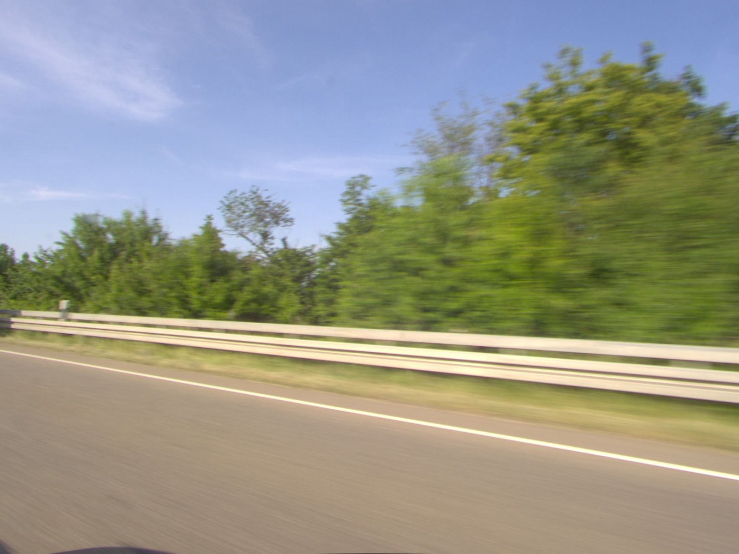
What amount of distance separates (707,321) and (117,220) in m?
22.6

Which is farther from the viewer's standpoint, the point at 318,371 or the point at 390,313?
the point at 390,313

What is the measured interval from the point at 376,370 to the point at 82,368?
6.03m

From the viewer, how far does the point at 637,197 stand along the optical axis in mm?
8716

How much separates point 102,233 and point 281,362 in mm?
16255

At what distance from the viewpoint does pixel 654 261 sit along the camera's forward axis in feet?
26.2

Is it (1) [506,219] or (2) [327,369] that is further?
(1) [506,219]

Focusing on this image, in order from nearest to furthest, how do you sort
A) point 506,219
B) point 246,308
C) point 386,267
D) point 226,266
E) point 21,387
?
1. point 21,387
2. point 506,219
3. point 386,267
4. point 246,308
5. point 226,266

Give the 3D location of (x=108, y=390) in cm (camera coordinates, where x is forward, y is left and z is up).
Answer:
(698, 402, -168)

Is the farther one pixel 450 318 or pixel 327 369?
pixel 450 318

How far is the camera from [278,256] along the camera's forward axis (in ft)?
103

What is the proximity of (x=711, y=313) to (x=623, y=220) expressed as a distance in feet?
7.77

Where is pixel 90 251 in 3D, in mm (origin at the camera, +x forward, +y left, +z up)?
(19684, 12073, 1041)

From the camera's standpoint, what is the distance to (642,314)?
8.30m

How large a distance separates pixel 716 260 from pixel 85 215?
2428cm

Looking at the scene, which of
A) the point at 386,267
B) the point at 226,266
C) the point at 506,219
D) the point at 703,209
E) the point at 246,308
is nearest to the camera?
the point at 703,209

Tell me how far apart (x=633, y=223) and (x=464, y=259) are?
3359 millimetres

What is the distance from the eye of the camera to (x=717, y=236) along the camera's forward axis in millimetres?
7872

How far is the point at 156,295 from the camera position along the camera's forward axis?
50.3ft

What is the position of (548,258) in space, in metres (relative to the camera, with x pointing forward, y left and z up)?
(8.91, -3.51, 0.35)

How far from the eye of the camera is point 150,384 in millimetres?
7446

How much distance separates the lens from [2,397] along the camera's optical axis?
21.2 ft

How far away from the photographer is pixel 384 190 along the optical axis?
1352 centimetres
